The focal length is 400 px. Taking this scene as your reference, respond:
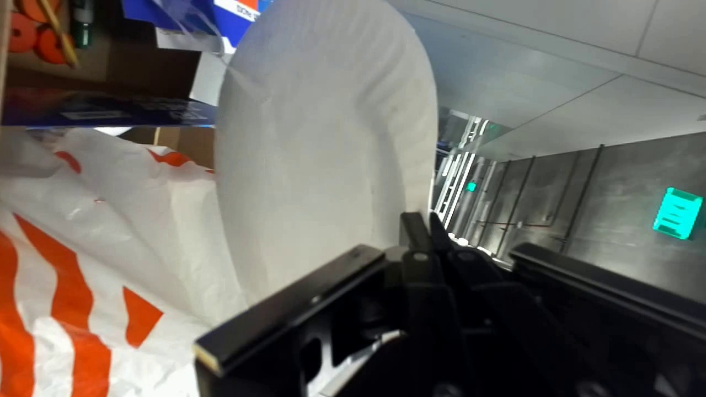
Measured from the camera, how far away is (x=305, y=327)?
0.095 metres

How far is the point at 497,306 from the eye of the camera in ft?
0.307

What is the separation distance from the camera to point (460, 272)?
11.5 cm

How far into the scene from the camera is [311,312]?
0.096 meters

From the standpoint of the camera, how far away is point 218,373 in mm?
79

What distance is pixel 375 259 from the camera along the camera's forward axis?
0.119 m
